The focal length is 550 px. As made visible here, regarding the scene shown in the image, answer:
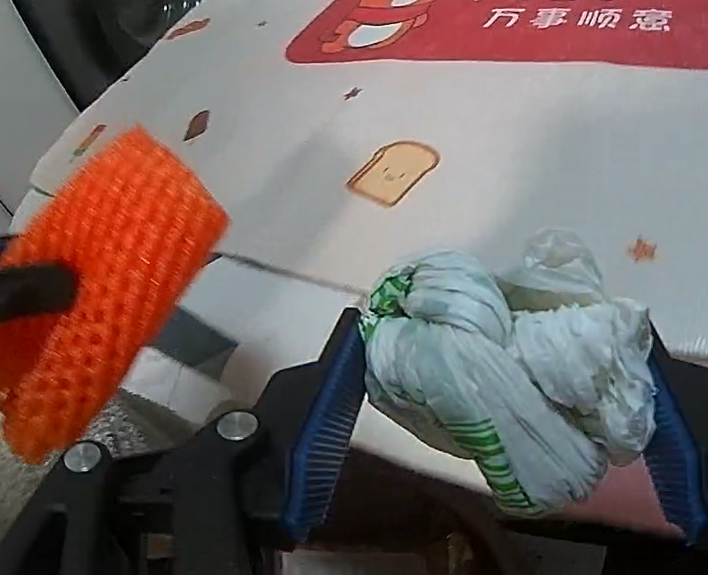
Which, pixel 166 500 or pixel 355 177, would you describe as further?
pixel 355 177

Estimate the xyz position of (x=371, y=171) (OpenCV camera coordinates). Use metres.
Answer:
(0.009, -0.063, 0.297)

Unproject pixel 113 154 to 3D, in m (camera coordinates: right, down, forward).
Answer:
(-0.089, -0.043, 0.182)

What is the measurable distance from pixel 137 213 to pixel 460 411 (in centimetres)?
13.1

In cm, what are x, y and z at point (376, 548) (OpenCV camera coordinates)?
(0.7, 23.8, 46.2)

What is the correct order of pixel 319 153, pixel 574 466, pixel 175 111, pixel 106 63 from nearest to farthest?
1. pixel 574 466
2. pixel 319 153
3. pixel 175 111
4. pixel 106 63

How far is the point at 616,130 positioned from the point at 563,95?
0.148ft

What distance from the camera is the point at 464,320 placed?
0.09m

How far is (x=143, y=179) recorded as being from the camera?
0.18 m

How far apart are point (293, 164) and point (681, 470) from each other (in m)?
0.29

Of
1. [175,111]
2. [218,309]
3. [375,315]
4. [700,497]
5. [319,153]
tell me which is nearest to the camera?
[700,497]

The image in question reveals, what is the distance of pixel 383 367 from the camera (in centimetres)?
10.4

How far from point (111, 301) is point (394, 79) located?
0.813 feet

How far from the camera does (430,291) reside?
0.10m

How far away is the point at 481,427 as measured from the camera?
0.291 feet

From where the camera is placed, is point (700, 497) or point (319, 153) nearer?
point (700, 497)

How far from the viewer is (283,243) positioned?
29.1cm

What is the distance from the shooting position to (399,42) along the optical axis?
374 millimetres

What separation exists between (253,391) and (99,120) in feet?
1.31

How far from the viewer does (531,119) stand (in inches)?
10.70

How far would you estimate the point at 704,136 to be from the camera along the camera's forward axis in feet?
0.71

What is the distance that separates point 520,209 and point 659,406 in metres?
0.17
